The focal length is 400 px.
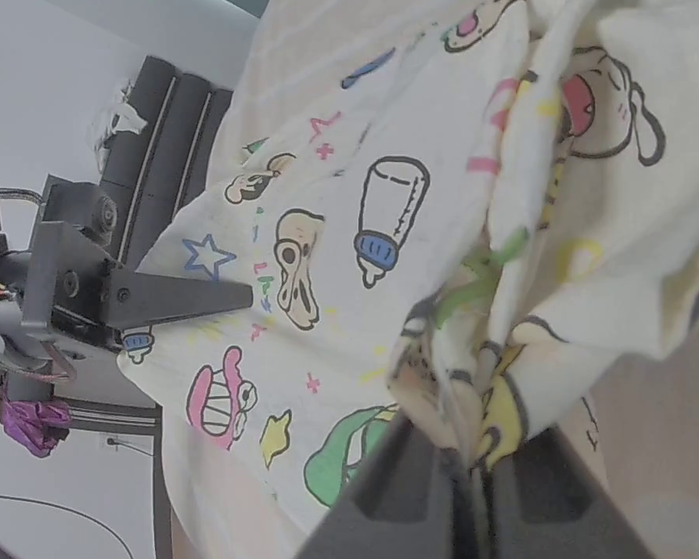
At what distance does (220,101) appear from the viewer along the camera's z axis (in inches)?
72.54

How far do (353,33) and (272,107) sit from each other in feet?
0.438

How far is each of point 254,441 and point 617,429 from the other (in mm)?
130

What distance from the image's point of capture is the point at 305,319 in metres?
0.167

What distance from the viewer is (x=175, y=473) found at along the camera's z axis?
0.430m

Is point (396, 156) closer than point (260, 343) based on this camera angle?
Yes

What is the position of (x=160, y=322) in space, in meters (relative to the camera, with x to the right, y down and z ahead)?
(-0.093, 0.024, 0.205)

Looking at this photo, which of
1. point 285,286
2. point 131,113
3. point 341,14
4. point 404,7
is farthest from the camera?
point 131,113

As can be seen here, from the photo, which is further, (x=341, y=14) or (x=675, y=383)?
(x=341, y=14)

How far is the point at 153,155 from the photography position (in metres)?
1.691

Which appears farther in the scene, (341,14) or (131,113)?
(131,113)

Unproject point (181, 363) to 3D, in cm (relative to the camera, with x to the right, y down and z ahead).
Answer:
(-8.3, 4.3, 20.6)

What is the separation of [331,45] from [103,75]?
6.068 ft

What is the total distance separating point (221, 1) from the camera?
177.4cm

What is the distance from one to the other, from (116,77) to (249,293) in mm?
1981

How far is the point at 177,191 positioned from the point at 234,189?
171.3 cm

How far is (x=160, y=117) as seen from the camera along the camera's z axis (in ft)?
5.551

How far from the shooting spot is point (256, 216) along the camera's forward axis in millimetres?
193

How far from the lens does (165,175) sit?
1717mm

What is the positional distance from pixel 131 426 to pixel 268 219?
2049 mm

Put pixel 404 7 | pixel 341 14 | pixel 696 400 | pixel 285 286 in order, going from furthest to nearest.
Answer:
pixel 341 14
pixel 404 7
pixel 285 286
pixel 696 400

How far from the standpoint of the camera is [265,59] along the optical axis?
1.471 feet

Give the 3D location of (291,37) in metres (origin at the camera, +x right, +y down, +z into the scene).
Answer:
(-0.074, -0.249, 0.388)
